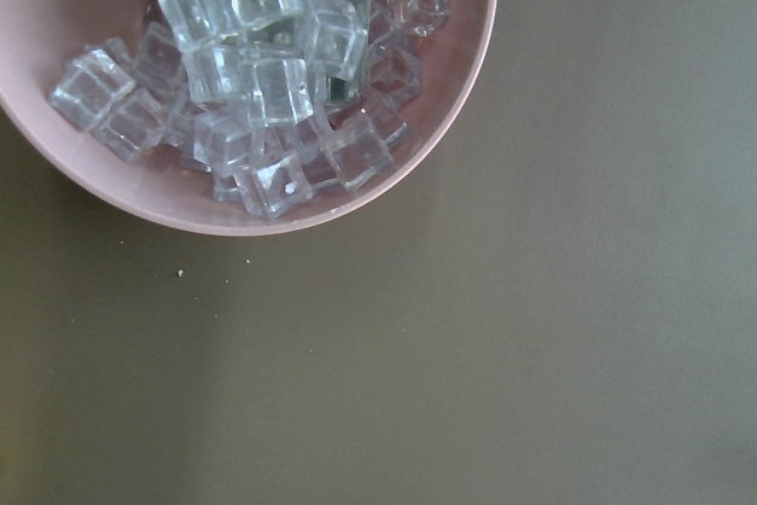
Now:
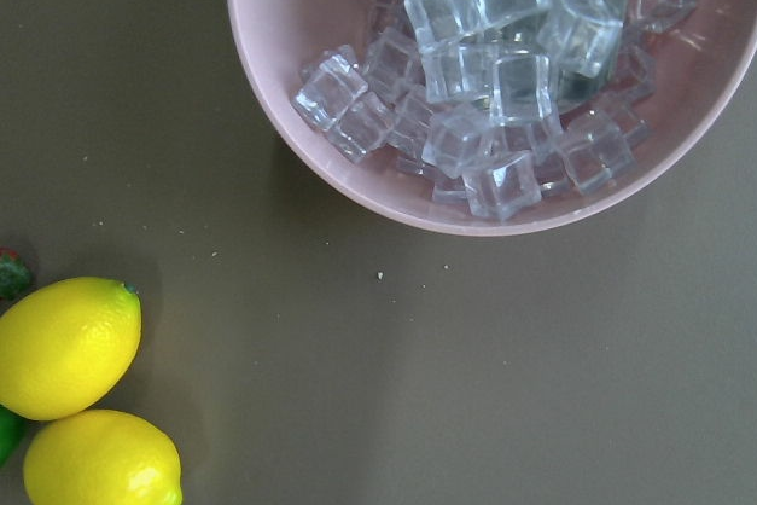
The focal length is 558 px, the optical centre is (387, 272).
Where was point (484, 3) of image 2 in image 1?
[238, 4]
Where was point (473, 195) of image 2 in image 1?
[247, 194]
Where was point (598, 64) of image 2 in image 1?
[353, 68]
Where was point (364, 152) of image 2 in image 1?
[138, 151]
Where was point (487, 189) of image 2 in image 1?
[254, 189]
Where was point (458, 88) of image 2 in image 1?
[219, 89]
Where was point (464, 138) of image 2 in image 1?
[227, 139]
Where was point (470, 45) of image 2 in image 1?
[230, 45]
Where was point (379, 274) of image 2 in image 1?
[179, 272]
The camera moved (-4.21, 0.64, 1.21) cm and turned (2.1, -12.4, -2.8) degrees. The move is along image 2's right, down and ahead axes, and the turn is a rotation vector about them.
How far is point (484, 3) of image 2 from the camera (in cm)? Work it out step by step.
Match in image 1: (238, 4)
Lens distortion: small
With the camera's turn undone = (238, 4) rotated by (-2.1, 12.4, 2.8) degrees = (376, 33)
Shift in x = 376 − 484 = -108 px
Pixels from centre = 376 − 387 = -11 px
Depth = (focal length × move right − pixels from centre × move ahead) / shift = (558 × (-4.21) − (-11) × 1.21) / (-108) = (-2349.18 − (-13.31)) / (-108) = -2335.87 / (-108) = 21.6 cm
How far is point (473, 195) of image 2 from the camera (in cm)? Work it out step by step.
Match in image 1: (247, 194)
Lens distortion: small
With the camera's turn undone = (247, 194) rotated by (-2.1, 12.4, 2.8) degrees = (374, 213)
Shift in x = 374 − 473 = -99 px
Pixels from centre = 374 − 387 = -13 px
Depth = (focal length × move right − pixels from centre × move ahead) / shift = (558 × (-4.21) − (-13) × 1.21) / (-99) = (-2349.18 − (-15.73)) / (-99) = -2333.45 / (-99) = 23.6 cm
